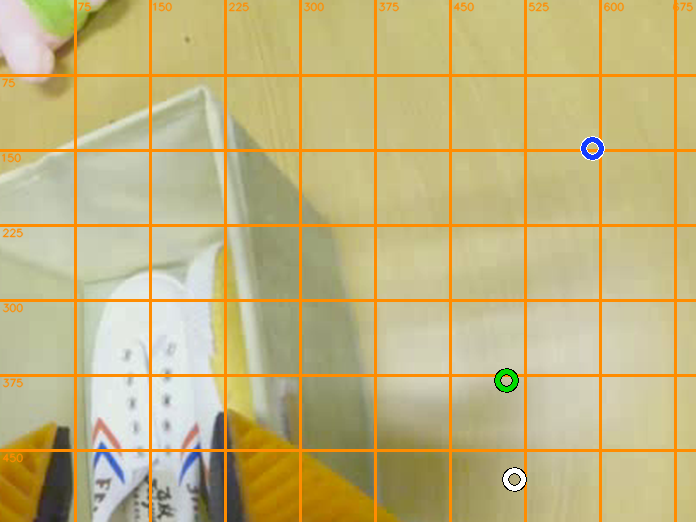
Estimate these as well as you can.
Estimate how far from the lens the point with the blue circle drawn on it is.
Approx. 34.1 cm

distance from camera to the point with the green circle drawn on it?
Approx. 31.9 cm

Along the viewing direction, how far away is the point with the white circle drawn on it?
Approx. 29.9 cm

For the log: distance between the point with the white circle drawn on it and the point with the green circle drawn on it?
Approx. 7.1 cm

